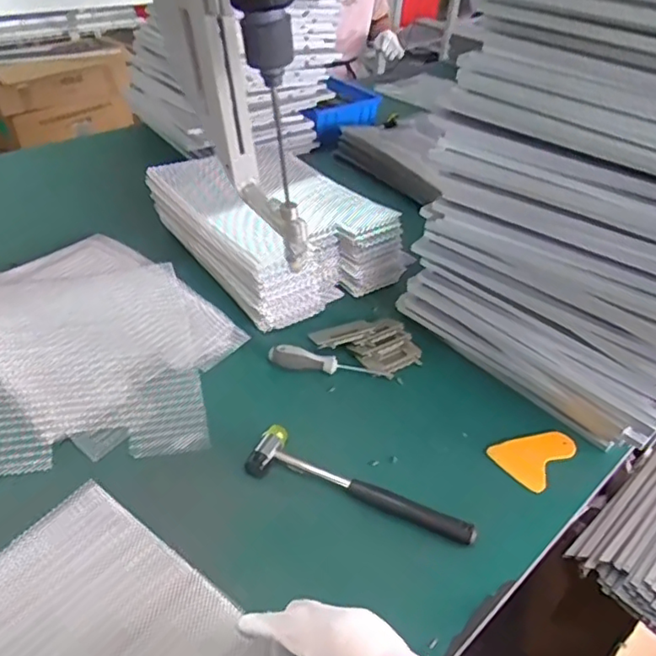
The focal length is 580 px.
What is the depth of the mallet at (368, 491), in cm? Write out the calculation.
Edges: (261, 437), (471, 544)
Physical size across the view ~ 24.9 cm
Apparent size = sqrt((471 - 261)**2 + (544 - 437)**2) = 236 px
Distance from the camera = focal length * physical size / apparent size = 580 * 24.9 / 236 = 61.2 cm
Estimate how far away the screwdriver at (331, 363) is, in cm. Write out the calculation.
Edges: (272, 347), (390, 376)
Physical size across the view ~ 15.8 cm
Apparent size = sqrt((390 - 272)**2 + (376 - 347)**2) = 122 px
Distance from the camera = focal length * physical size / apparent size = 580 * 15.8 / 122 = 75.1 cm
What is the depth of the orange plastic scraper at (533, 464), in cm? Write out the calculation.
Edges: (489, 445), (543, 491)
Physical size across the view ~ 8.3 cm
Apparent size = sqrt((543 - 489)**2 + (491 - 445)**2) = 71 px
Distance from the camera = focal length * physical size / apparent size = 580 * 8.3 / 71 = 67.8 cm
